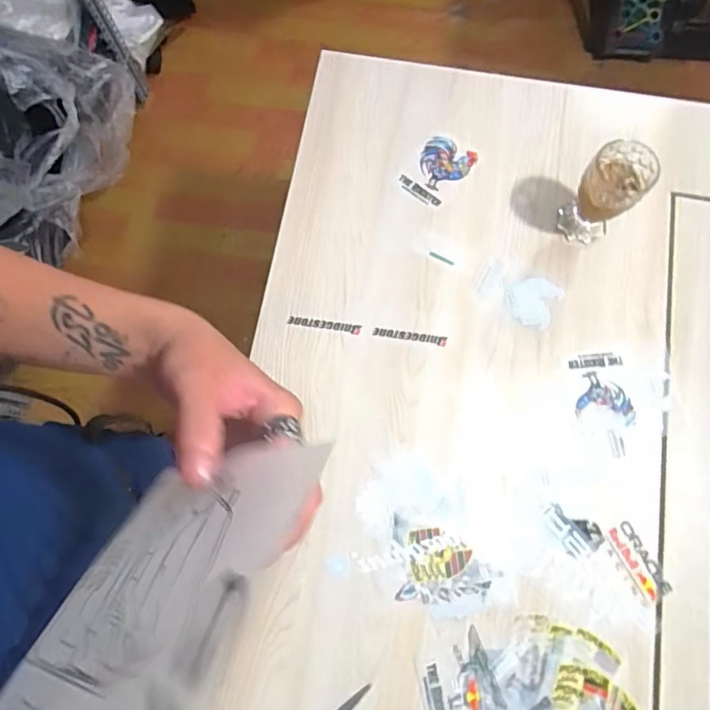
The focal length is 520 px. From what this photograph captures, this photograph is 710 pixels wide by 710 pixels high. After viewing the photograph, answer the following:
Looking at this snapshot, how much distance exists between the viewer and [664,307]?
0.69 metres

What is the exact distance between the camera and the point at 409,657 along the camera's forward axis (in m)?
0.58

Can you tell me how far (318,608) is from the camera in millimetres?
597

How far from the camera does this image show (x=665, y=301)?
69.3 cm

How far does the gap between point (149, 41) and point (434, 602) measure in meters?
1.65

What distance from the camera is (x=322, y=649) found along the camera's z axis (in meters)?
0.59

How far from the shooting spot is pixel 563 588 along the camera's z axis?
0.60 m

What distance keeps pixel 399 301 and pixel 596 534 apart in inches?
14.58

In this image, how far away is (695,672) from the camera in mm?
583

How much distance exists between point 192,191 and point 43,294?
56.49 inches

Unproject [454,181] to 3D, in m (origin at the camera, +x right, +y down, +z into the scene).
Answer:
(0.140, -0.244, 0.726)

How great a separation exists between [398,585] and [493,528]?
0.13 meters

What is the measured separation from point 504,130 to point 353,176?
22.4 cm

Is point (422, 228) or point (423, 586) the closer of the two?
point (423, 586)

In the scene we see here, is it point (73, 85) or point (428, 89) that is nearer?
point (428, 89)

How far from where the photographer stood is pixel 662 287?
27.46 inches

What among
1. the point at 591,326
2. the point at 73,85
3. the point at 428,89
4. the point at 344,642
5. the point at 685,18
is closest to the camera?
the point at 344,642

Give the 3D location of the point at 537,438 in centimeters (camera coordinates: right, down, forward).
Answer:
(22.9, 10.5, 64.6)

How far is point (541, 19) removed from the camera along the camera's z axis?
5.290ft

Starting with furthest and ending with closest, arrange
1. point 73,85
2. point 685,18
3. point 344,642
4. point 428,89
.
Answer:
point 685,18, point 73,85, point 428,89, point 344,642

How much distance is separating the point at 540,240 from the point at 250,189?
3.766ft

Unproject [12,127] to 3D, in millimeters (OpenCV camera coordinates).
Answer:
(-795, -528, 1199)

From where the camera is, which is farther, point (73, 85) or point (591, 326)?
point (73, 85)
